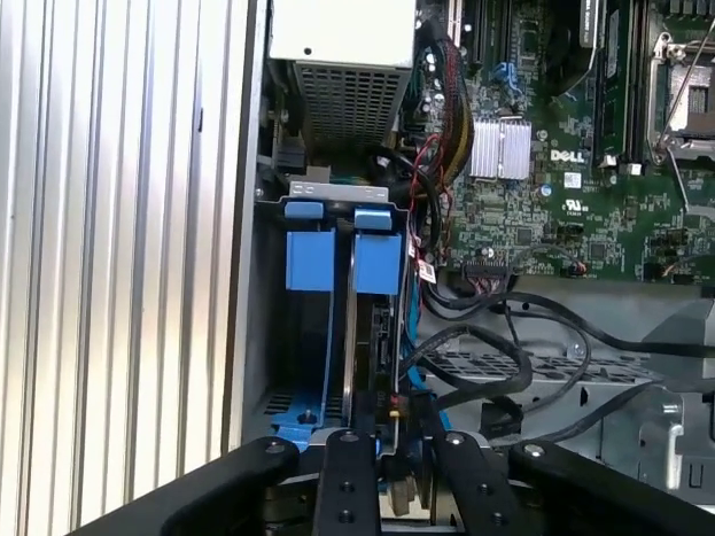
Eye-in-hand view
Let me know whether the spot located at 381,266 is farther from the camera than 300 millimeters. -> no
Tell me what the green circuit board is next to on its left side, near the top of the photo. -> The green circuit board is next to a bundle of wires and a metal box with a perforated grille.
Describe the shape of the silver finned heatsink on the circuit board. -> The finned heatsink is roughly square when seen from above.
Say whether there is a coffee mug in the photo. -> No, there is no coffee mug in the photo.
